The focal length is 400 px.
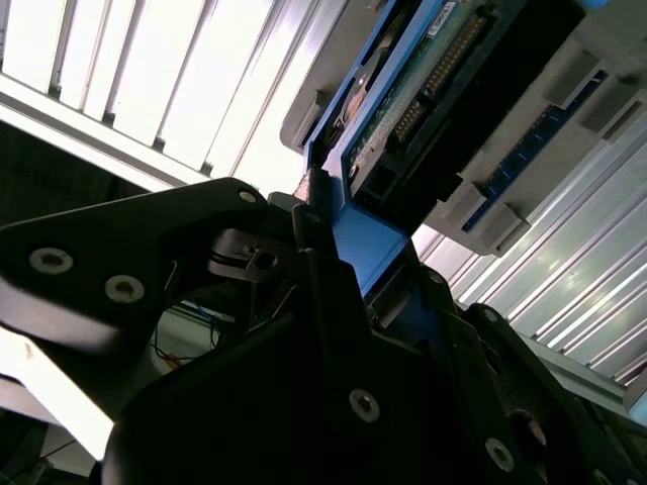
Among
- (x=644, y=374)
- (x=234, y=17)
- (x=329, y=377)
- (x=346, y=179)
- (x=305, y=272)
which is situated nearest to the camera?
(x=329, y=377)

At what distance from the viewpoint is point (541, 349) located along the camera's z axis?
41.3 centimetres

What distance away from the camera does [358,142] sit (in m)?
0.150

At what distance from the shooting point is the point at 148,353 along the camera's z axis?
0.236 ft

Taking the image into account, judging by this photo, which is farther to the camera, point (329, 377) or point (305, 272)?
point (305, 272)

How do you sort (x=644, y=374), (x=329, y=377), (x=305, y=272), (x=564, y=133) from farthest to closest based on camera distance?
(x=644, y=374) → (x=564, y=133) → (x=305, y=272) → (x=329, y=377)

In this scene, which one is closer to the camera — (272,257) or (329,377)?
(329,377)

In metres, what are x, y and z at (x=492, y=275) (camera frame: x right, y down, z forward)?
(0.156, 0.032, 0.365)

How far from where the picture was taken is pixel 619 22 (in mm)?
253

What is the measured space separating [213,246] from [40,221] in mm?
39

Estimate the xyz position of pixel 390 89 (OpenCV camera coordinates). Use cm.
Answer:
(2.4, -5.2, 13.9)

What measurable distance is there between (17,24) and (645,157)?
462 millimetres

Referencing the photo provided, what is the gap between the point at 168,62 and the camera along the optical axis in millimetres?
277

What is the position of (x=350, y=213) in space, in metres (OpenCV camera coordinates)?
(0.009, -0.008, 0.123)

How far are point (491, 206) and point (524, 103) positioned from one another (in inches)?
2.95

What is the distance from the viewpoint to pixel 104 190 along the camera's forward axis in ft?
3.982

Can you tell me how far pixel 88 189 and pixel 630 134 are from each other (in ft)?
4.335

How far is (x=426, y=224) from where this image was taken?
332 millimetres

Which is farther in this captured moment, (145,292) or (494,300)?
(494,300)

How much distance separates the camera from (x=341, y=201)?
126 millimetres

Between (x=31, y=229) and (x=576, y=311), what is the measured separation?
44.0cm

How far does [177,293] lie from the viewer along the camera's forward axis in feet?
0.312

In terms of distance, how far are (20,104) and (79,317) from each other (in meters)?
0.319
